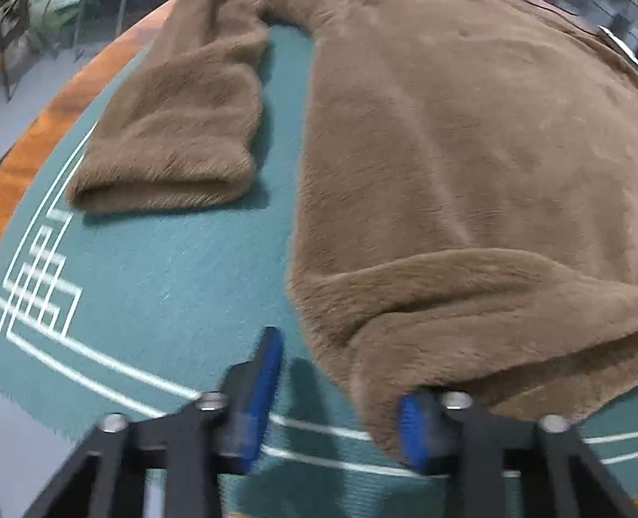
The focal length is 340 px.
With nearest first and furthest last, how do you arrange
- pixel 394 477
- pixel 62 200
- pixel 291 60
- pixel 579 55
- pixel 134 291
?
1. pixel 394 477
2. pixel 134 291
3. pixel 62 200
4. pixel 291 60
5. pixel 579 55

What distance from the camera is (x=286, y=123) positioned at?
198mm

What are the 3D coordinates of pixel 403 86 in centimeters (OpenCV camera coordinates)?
(5.7, -11.8, 20.6)

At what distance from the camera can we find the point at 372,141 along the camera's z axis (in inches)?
7.03

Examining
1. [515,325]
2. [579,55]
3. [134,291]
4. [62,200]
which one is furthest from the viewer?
[579,55]

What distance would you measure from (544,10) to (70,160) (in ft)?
2.73

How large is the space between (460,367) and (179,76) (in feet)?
0.75

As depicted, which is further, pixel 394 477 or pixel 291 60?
pixel 291 60

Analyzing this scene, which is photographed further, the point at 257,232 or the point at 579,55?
the point at 579,55

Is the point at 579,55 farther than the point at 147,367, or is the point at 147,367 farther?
the point at 579,55

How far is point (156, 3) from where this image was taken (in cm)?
157.2

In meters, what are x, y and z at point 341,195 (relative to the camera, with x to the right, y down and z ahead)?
(0.011, -0.031, 0.162)

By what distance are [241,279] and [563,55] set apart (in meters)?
0.42

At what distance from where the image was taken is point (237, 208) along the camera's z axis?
169mm

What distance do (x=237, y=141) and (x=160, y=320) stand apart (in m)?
0.10

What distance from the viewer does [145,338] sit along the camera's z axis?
0.452 ft

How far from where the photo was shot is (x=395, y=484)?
0.377ft

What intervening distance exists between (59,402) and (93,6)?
3.01 meters

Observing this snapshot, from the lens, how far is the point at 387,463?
4.70 inches

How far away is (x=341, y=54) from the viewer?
22.2 centimetres

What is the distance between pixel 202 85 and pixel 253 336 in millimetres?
160

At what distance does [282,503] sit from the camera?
11.0 centimetres

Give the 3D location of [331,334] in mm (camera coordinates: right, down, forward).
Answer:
(4, 27, 121)
